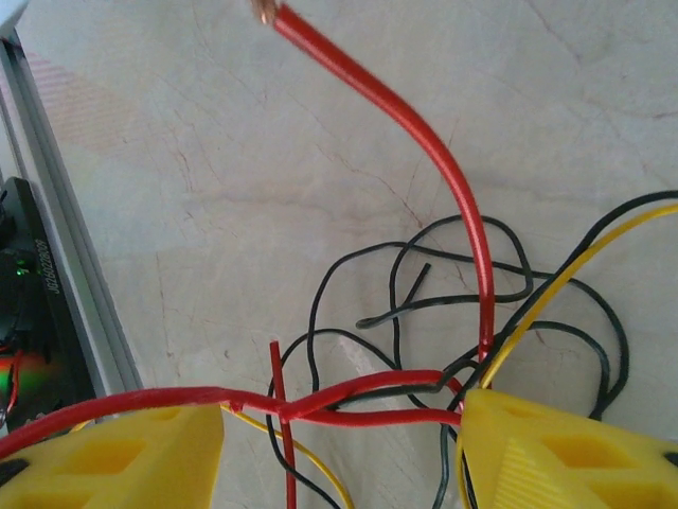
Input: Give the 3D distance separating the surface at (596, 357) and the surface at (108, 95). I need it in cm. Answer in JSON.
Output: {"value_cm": 29.9}
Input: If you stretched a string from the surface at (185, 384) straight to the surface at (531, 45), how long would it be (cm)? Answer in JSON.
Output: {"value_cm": 18.8}
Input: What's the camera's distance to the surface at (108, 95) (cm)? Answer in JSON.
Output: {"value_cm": 26.9}
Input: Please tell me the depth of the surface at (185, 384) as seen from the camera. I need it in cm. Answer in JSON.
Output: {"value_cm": 18.7}
